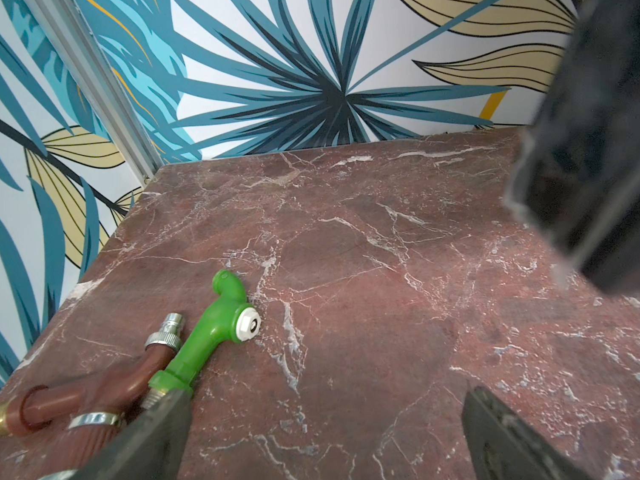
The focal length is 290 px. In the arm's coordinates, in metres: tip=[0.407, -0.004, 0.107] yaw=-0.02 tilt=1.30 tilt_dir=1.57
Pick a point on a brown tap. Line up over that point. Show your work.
Brown tap: pixel (95, 398)
Where the gripper would land: (340, 468)
Gap right in the picture ≈ -0.154 m
Gap up in the picture ≈ 0.032 m
Picture right, in the arm's axes = (cos(yaw), sin(yaw)) = (cos(-0.02), sin(-0.02)) = (1.000, -0.020)
Picture up, in the arm's axes = (-sin(yaw), cos(yaw)) = (0.020, 1.000)
Move = gap right × picture right + gap up × picture up = -0.154 × (1.000, -0.020) + 0.032 × (0.020, 1.000) = (-0.153, 0.035) m
New position = tip + move = (0.407, -0.004) + (-0.153, 0.035) = (0.254, 0.031) m
Length of the move = √((-0.153)² + 0.035²) = 0.157 m
Lined up already (within 0.02 m)? 0.157 ≥ 0.02, so no
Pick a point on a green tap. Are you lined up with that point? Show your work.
Green tap: pixel (231, 320)
Where the gripper would land: (340, 468)
Gap right in the picture ≈ -0.074 m
Gap up in the picture ≈ 0.077 m
Picture right, in the arm's axes = (cos(yaw), sin(yaw)) = (cos(-0.02), sin(-0.02)) = (1.000, -0.020)
Picture up, in the arm's axes = (-sin(yaw), cos(yaw)) = (0.020, 1.000)
Move = gap right × picture right + gap up × picture up = -0.074 × (1.000, -0.020) + 0.077 × (0.020, 1.000) = (-0.072, 0.078) m
New position = tip + move = (0.407, -0.004) + (-0.072, 0.078) = (0.335, 0.074) m
Length of the move = √((-0.072)² + 0.078²) = 0.106 m
Lined up (within 0.02 m)? 0.106 ≥ 0.02, so no
